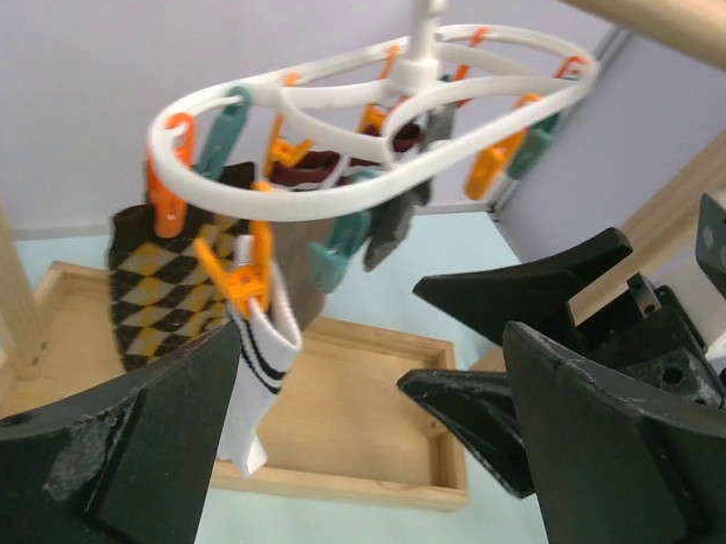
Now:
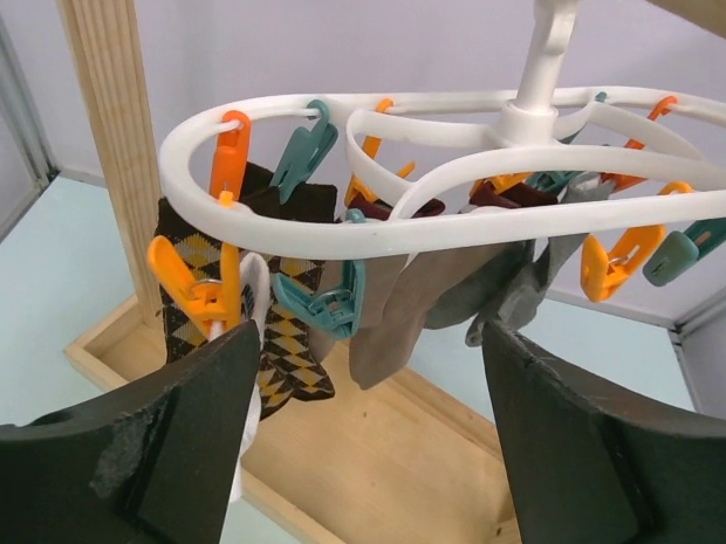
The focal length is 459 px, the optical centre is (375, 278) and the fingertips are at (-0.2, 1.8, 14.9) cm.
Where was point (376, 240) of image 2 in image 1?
[389, 187]
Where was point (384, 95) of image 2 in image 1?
[288, 70]
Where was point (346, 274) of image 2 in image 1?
[337, 230]
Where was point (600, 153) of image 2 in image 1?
[474, 85]
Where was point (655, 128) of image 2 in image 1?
[486, 55]
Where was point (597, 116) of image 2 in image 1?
[444, 53]
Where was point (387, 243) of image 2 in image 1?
[395, 188]
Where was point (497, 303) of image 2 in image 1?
[388, 227]
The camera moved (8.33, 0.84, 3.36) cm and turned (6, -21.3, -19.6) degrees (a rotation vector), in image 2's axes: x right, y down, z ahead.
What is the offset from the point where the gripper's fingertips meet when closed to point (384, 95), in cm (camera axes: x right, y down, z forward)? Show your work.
Match in image 1: (288, 70)
Lens distortion: small
Without the rotation = (288, 70) rotated by (-6, 21.3, 19.6) degrees = (524, 133)
Parallax in x = 524 - 384 = 140 px
Pixels from centre = 524 - 375 = 149 px
Depth = (focal length × move right - pixels from centre × move ahead) / parallax = (459 × 8.33 - 149 × 3.36) / 140 = (3823.47 - 500.64) / 140 = 3322.83 / 140 = 23.7 cm
Right of the camera = (x - centre x) × depth / focal length = (384 - 375) × 23.7 / 459 = 0.5 cm
Down from the camera = (y - centre y) × depth / focal length = (95 - 278) × 23.7 / 459 = -9.4 cm
From the fingertips = (right, down, depth) - fingertips = (0.5, -9.4, 23.7) - (-0.2, 1.8, 14.9) = (0.7, -11.2, 8.8) cm
If I closed now, would that point be between the fingertips? no
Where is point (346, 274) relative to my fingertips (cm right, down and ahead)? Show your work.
Match in image 1: (337, 230)
Lens distortion: small
Without the rotation = (337, 230) rotated by (-6, 21.3, 19.6) degrees = (519, 297)
Parallax in x = 519 - 346 = 173 px
Pixels from centre = 519 - 375 = 144 px
Depth = (focal length × move right - pixels from centre × move ahead) / parallax = (459 × 8.33 - 144 × 3.36) / 173 = (3823.47 - 483.84) / 173 = 3339.63 / 173 = 19.3 cm
Right of the camera = (x - centre x) × depth / focal length = (346 - 375) × 19.3 / 459 = -1.2 cm
Down from the camera = (y - centre y) × depth / focal length = (274 - 278) × 19.3 / 459 = -0.2 cm
From the fingertips = (right, down, depth) - fingertips = (-1.2, -0.2, 19.3) - (-0.2, 1.8, 14.9) = (-1.0, -2.0, 4.4) cm
If I closed now, would that point be between the fingertips? no
